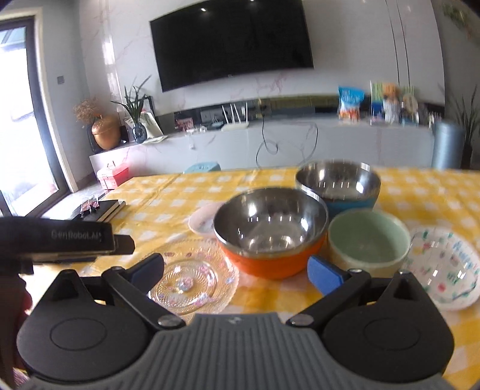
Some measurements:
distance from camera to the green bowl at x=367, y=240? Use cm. 24.1 centimeters
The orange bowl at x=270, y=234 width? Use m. 0.121 meters
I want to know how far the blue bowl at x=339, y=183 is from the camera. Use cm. 32.5 centimeters
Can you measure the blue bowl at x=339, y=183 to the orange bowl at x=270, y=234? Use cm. 14.9 centimeters
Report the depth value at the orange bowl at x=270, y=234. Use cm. 26.8 centimeters
